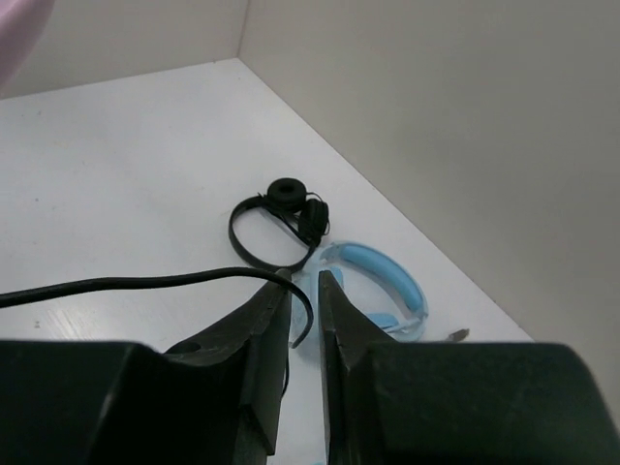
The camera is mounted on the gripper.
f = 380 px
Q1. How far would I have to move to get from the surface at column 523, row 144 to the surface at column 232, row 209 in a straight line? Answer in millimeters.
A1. The distance is about 471 mm.

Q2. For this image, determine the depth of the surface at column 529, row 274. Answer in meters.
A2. Maybe 0.657 m.

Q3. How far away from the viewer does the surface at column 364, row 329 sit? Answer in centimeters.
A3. The depth is 8.7 cm.

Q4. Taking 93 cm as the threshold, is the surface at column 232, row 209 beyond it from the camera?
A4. No.

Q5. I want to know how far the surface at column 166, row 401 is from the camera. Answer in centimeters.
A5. Roughly 4.0 cm.

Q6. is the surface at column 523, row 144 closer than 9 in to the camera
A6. No.

